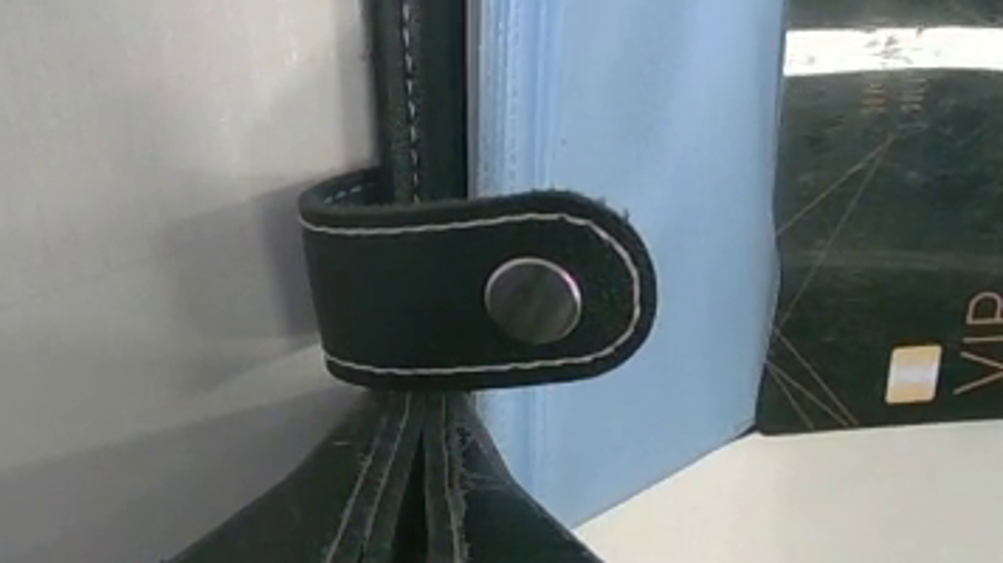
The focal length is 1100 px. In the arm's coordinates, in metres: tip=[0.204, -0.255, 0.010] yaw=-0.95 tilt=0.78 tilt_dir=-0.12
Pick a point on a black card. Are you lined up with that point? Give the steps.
Black card: pixel (959, 52)
Going straight down, the gripper lands at: (410, 391)
Error right in the image ≈ 0.083 m
Error up in the image ≈ 0.042 m
Image right, in the arm's axes = (cos(yaw), sin(yaw)) = (cos(-0.95), sin(-0.95)) = (0.582, -0.813)
Image up, in the arm's axes = (-sin(yaw), cos(yaw)) = (0.813, 0.582)
Move = error right × image right + error up × image up = 0.083 × (0.582, -0.813) + 0.042 × (0.813, 0.582) = (0.082, -0.043) m
Goal = tip + move = (0.204, -0.255) + (0.082, -0.043) = (0.286, -0.298) m
Distance to move = √(0.082² + (-0.043)²) = 0.093 m
Lined up (within 0.02 m)? 0.093 ≥ 0.02, so no
